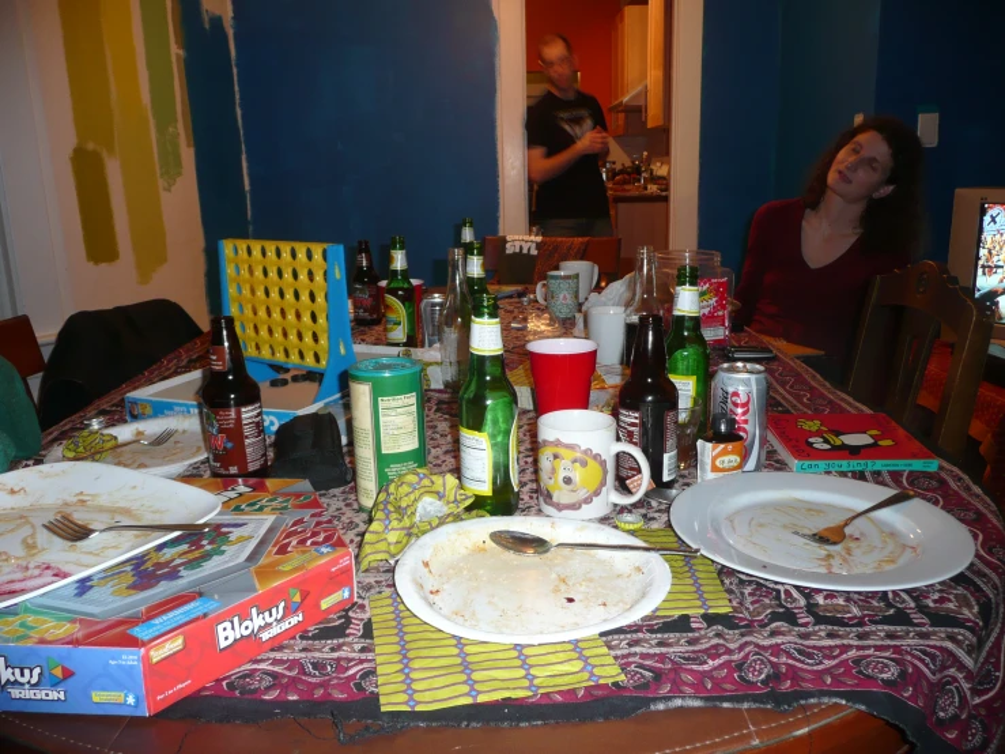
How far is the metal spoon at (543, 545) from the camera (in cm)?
76.0
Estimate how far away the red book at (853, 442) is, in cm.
105.7
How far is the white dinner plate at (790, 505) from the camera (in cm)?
80.0
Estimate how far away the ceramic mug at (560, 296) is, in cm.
194.5
